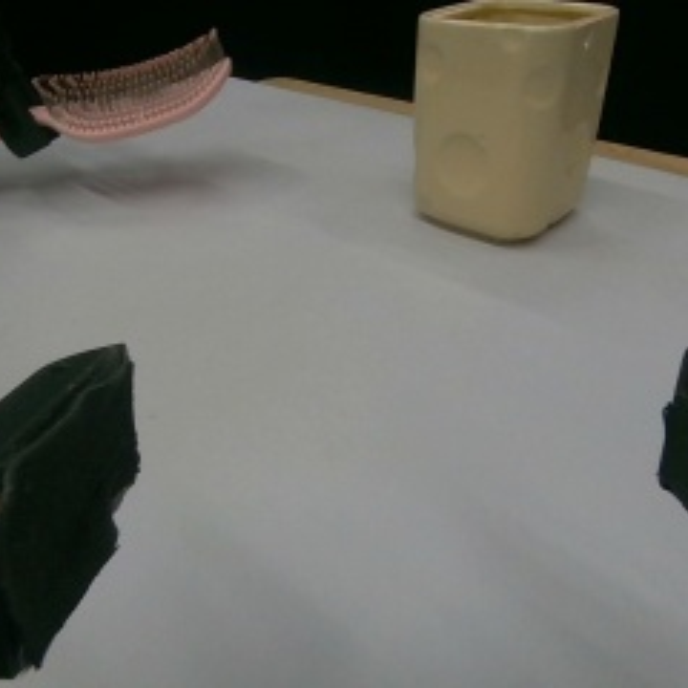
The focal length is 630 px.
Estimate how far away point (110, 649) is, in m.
0.164
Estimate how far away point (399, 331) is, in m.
0.278
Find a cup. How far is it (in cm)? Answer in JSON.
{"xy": [508, 118], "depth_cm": 29.8}
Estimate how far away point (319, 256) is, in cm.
33.9
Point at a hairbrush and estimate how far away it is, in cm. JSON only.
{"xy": [116, 87], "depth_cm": 39.0}
